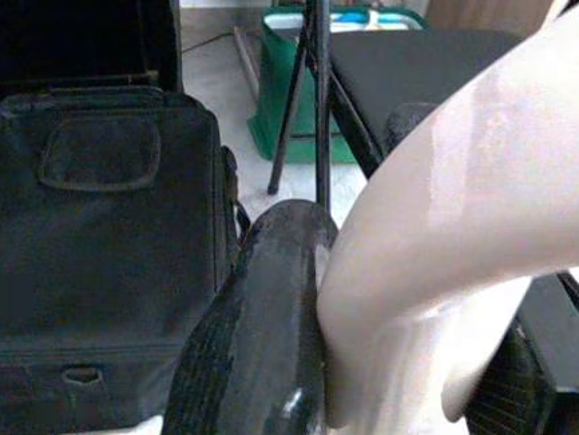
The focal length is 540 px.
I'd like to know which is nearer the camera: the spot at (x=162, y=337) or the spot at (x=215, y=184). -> the spot at (x=162, y=337)
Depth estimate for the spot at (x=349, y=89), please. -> about 71.7 cm
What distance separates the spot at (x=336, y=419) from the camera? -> about 7.6 cm
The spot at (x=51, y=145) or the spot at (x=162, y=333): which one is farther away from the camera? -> the spot at (x=51, y=145)
